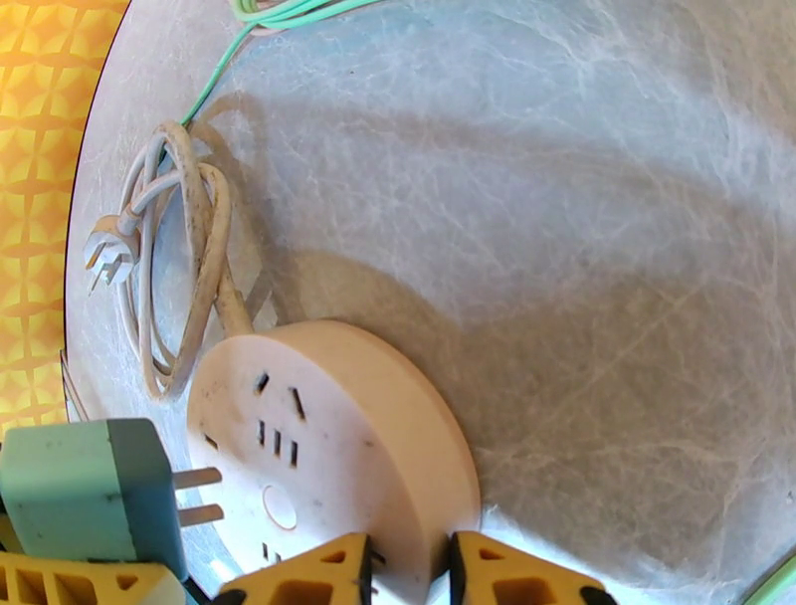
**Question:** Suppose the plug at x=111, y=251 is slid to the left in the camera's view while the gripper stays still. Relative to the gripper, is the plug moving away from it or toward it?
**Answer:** away from it

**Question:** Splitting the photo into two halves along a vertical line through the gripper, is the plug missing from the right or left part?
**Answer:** right

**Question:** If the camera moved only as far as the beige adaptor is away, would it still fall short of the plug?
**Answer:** yes

